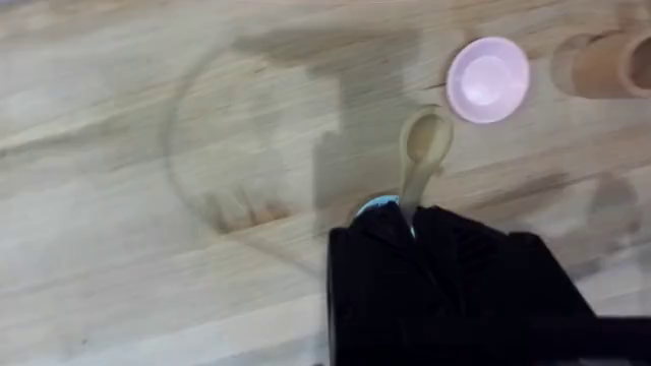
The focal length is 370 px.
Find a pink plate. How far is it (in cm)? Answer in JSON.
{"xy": [488, 78], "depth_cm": 36.0}
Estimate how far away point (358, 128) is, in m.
0.368
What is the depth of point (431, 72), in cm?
36.0
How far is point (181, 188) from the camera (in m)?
0.371
